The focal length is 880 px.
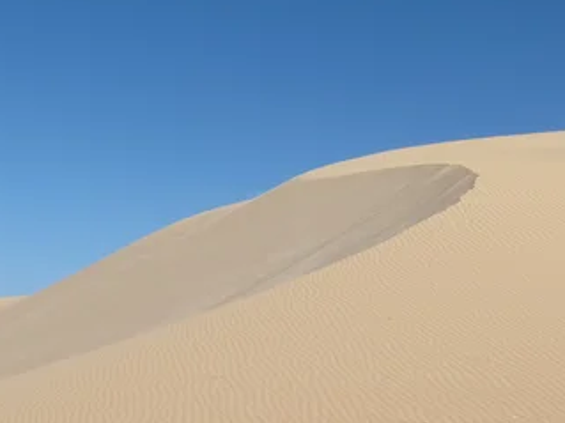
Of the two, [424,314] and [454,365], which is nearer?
[454,365]

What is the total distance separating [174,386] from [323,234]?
11.0 m

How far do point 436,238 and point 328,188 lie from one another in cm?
1107

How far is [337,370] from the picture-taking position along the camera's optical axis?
897 cm

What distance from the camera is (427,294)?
10966 millimetres

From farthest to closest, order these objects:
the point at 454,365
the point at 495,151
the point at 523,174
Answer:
1. the point at 495,151
2. the point at 523,174
3. the point at 454,365

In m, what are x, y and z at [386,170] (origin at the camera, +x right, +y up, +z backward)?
(2.73, 1.06, -22.94)

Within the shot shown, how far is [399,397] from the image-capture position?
26.5 feet

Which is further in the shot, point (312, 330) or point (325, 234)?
point (325, 234)

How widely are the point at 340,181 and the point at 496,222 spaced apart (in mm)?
10531

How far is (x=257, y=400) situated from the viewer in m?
8.50

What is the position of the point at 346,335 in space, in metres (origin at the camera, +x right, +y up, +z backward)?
(0.73, -1.42, -10.03)

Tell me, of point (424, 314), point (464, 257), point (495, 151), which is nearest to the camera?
point (424, 314)

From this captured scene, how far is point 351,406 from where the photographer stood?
317 inches

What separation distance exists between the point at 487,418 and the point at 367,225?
35.4 feet

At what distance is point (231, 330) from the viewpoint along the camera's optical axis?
35.9 feet

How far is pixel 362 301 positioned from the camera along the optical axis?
11067 millimetres

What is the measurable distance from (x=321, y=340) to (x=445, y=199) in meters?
7.17

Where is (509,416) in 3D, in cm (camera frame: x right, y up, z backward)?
(196, -177, -744)

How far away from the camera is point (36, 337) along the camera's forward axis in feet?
76.7

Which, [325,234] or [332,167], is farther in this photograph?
[332,167]

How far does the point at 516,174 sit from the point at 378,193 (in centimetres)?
452

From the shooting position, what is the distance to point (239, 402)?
335 inches
